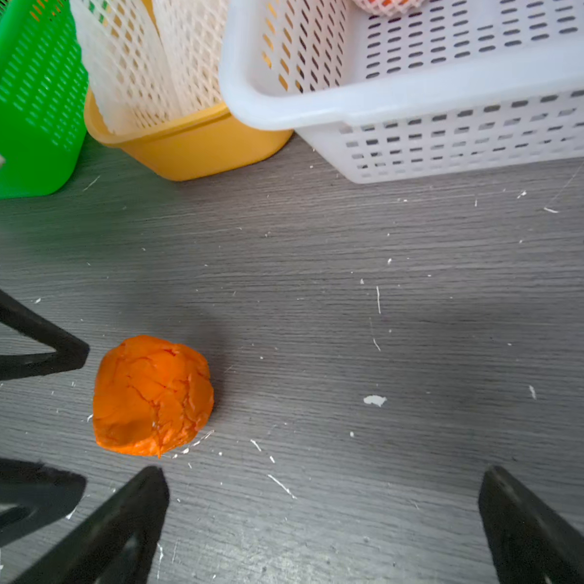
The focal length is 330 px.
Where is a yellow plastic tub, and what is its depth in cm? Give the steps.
Location: (204, 144)
Edges: (88, 131), (278, 149)
Apparent span = sqrt((278 - 88)^2 + (149 - 131)^2) = 191 px
Physical span: about 13.4 cm
Distance from the camera = focal length * physical span / apparent span = 330 * 13.4 / 191 = 23.2 cm
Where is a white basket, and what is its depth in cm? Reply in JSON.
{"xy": [457, 86], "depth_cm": 10.6}
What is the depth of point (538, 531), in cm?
7.0
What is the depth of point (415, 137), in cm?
15.4
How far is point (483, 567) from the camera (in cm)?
15.3
